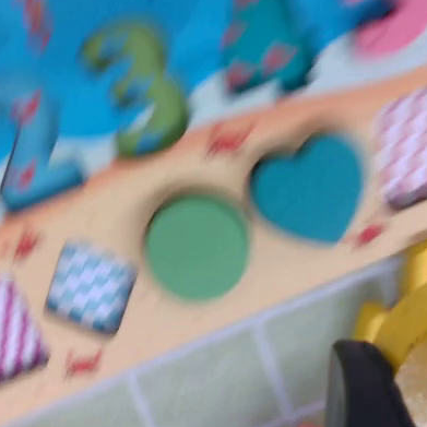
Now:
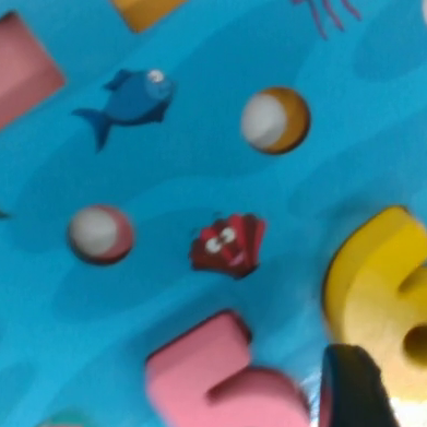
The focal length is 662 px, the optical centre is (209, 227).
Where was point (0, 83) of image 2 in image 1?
out of view
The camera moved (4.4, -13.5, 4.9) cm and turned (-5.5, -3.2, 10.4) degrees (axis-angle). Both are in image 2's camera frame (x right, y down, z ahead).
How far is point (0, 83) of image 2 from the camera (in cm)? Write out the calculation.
Match in image 1: out of view, so can't triangulate
Depth by eye: about 10.0 cm
